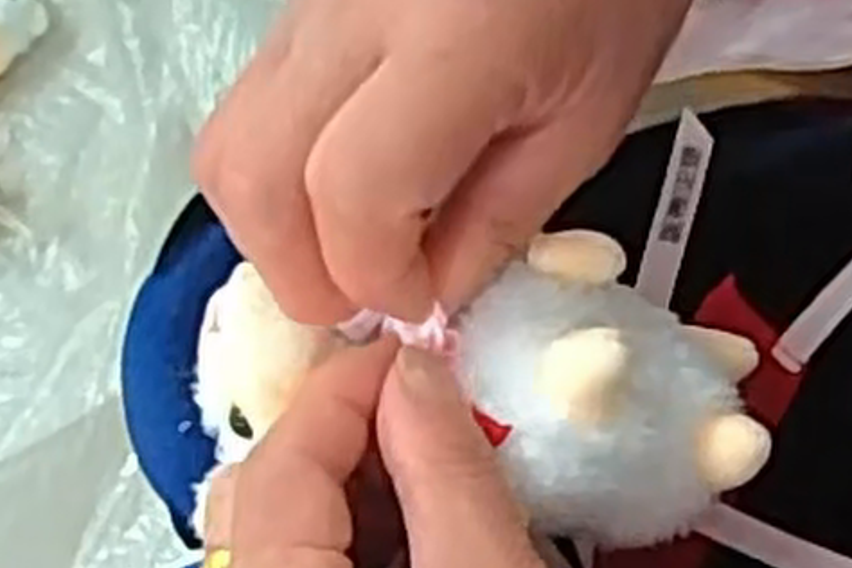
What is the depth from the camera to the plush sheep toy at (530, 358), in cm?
30.7
